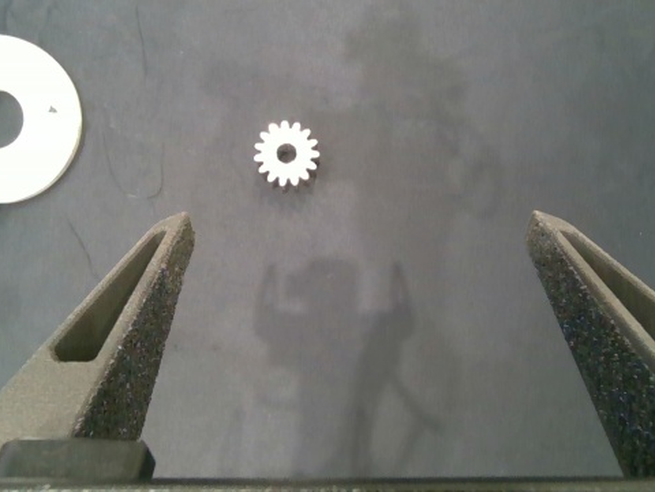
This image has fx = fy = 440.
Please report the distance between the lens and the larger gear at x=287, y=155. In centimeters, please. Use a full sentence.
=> The larger gear at x=287, y=155 sits 36 centimeters from the camera.
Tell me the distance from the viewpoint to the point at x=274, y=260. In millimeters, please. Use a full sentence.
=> The point at x=274, y=260 has a depth from the camera of 370 millimeters.
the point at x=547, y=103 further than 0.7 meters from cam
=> No.
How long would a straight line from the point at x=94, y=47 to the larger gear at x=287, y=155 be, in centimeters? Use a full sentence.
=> The real-world distance between the point at x=94, y=47 and the larger gear at x=287, y=155 is approximately 19 centimeters.
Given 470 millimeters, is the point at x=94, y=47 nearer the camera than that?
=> Yes.
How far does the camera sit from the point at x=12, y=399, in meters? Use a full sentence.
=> The camera sees the point at x=12, y=399 at a depth of 0.07 meters.
